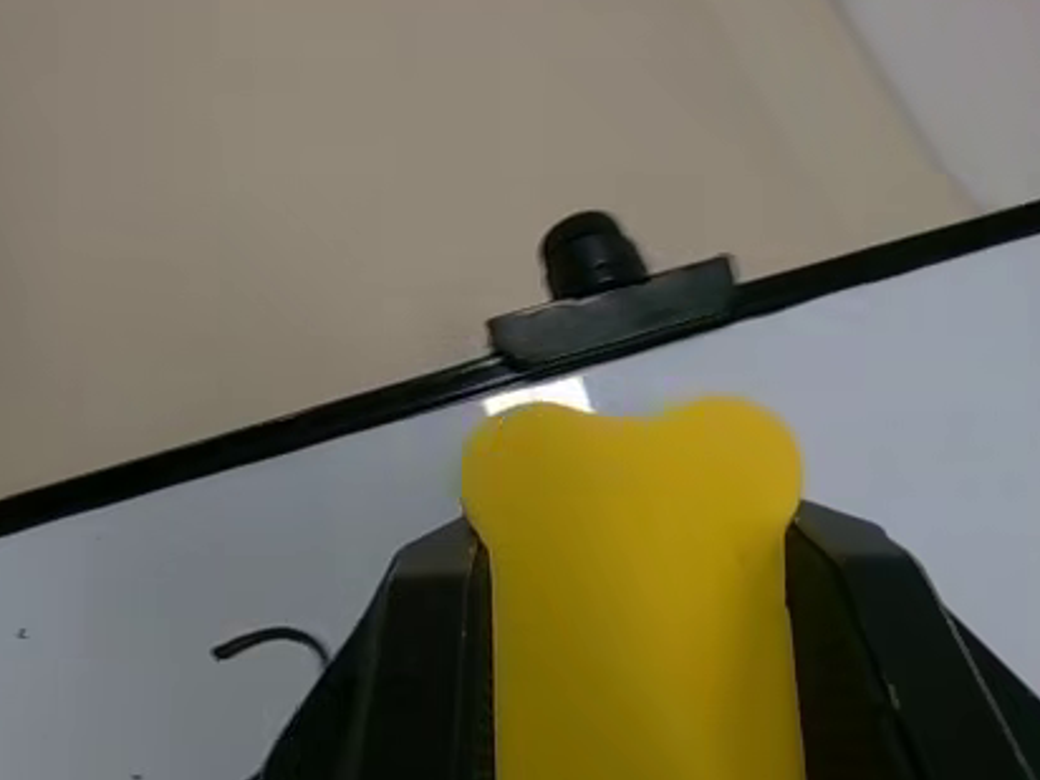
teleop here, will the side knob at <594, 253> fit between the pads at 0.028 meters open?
yes
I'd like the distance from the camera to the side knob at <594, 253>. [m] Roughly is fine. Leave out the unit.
0.13
